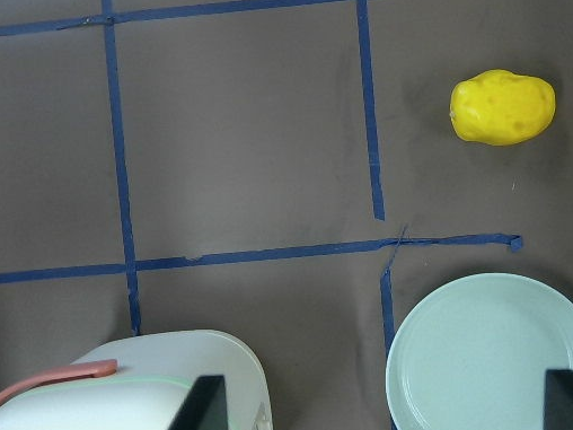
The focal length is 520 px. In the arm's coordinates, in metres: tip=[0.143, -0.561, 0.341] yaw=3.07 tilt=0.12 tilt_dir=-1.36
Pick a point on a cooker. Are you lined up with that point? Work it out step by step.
Cooker: at (128, 404)
Where the gripper would land: (369, 264)
Gap right in the picture ≈ -0.157 m
Gap up in the picture ≈ -0.068 m
Picture right, in the arm's axes = (cos(yaw), sin(yaw)) = (cos(3.07), sin(3.07)) = (-0.997, 0.072)
Picture up, in the arm's axes = (-sin(yaw), cos(yaw)) = (-0.072, -0.997)
Move = gap right × picture right + gap up × picture up = -0.157 × (-0.997, 0.072) + (-0.068) × (-0.072, -0.997) = (0.161, 0.056) m
Target = tip + move = (0.143, -0.561) + (0.161, 0.056) = (0.304, -0.505) m
Length of the move = √(0.161² + 0.056²) = 0.170 m
Lined up (within 0.02 m)? 0.170 ≥ 0.02, so no
